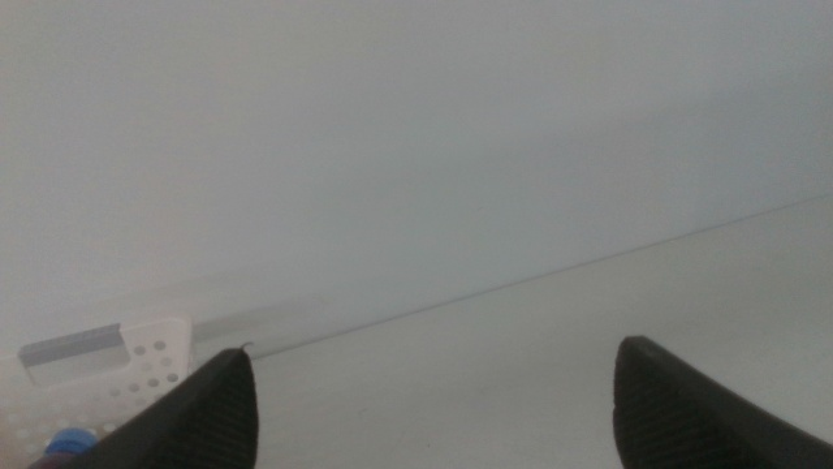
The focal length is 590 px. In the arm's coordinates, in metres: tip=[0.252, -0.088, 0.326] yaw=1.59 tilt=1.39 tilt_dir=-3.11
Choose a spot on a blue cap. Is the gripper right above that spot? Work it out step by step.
Blue cap: pixel (68, 443)
Where the gripper would land: below the picture
Error right in the picture ≈ -0.287 m
Error up in the picture ≈ 0.217 m
Picture right, in the arm's axes = (cos(yaw), sin(yaw)) = (cos(1.59), sin(1.59)) = (-0.019, 1.000)
Picture up, in the arm's axes = (-sin(yaw), cos(yaw)) = (-1.000, -0.019)
Move = error right × picture right + error up × picture up = -0.287 × (-0.019, 1.000) + 0.217 × (-1.000, -0.019) = (-0.212, -0.291) m
New position = tip + move = (0.252, -0.088) + (-0.212, -0.291) = (0.040, -0.379) m
Distance to move = √((-0.212)² + (-0.291)²) = 0.360 m
Lined up (within 0.02 m)? 0.360 ≥ 0.02, so no
